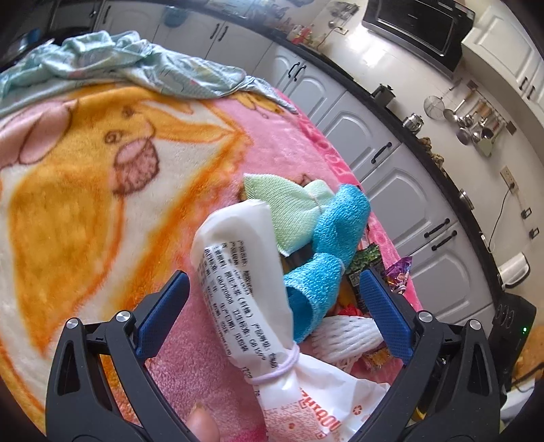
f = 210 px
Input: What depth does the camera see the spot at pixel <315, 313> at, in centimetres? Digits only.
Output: 12.1
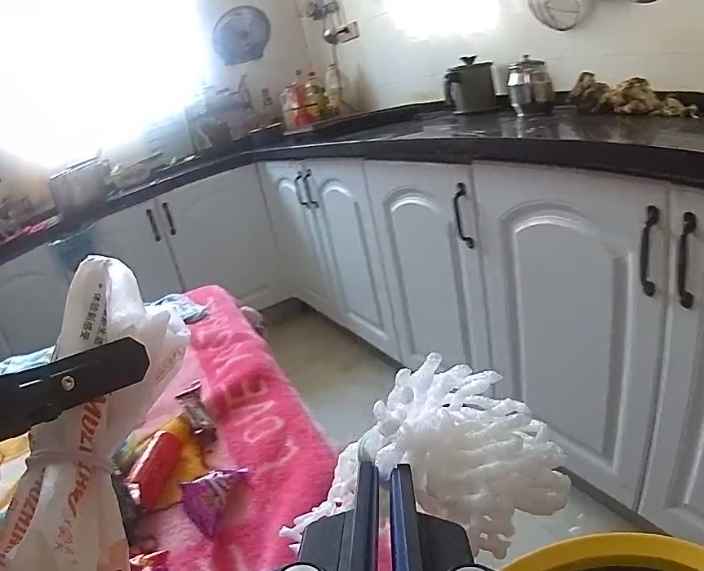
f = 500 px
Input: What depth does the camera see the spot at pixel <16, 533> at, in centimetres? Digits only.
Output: 13.5
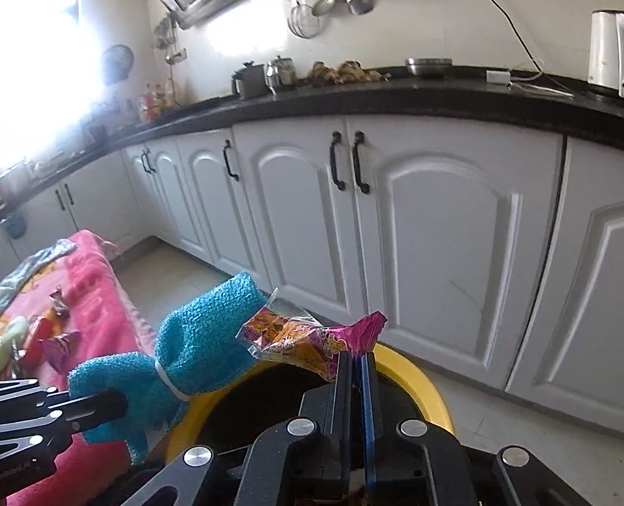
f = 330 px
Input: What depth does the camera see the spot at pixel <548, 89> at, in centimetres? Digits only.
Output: 50.9
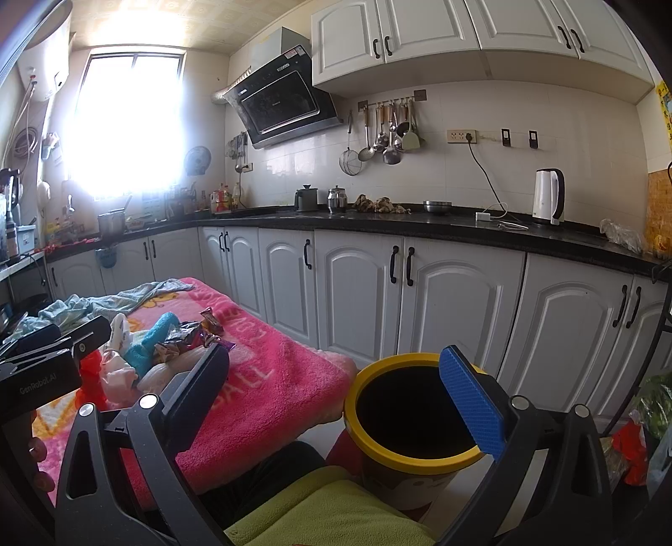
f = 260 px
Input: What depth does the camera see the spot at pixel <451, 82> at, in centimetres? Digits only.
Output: 95.9
